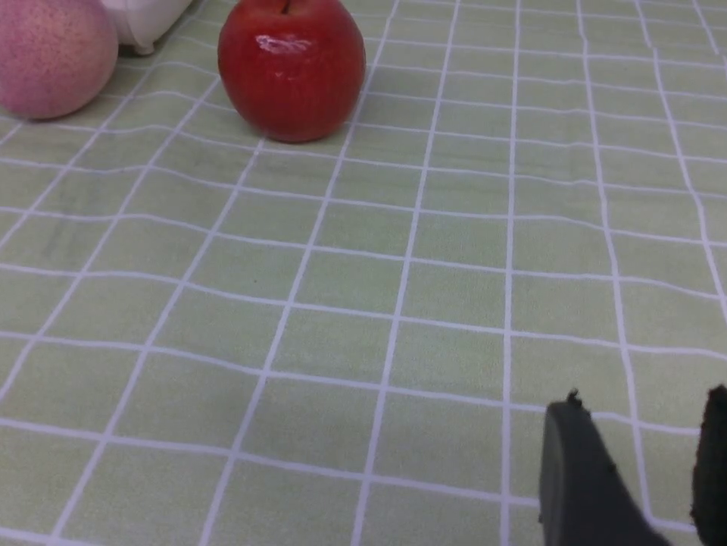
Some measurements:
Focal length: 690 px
<question>Under 20 cm from the camera, pixel (408, 180)?
A: No B: Yes</question>
<answer>A: No</answer>
<question>Report the point-to-point distance between pixel (536, 301) and pixel (710, 171).
A: 15.4 cm B: 2.4 cm C: 8.3 cm D: 4.5 cm</question>
<answer>A: 15.4 cm</answer>
<question>Range to pixel (270, 476)?
A: 43.7 cm B: 80.7 cm C: 23.7 cm</question>
<answer>C: 23.7 cm</answer>
